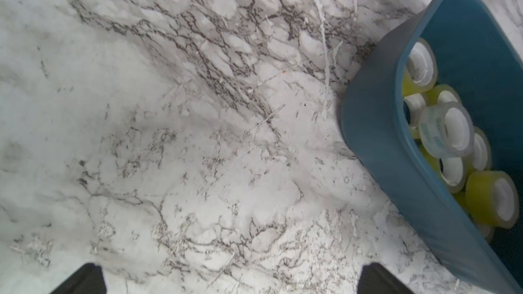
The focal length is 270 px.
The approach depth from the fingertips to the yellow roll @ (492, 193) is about 5.0 inches.
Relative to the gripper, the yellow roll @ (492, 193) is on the right.
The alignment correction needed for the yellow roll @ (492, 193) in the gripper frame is 9.5 inches to the right and 2.9 inches down.
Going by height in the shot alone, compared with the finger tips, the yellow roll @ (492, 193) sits higher.
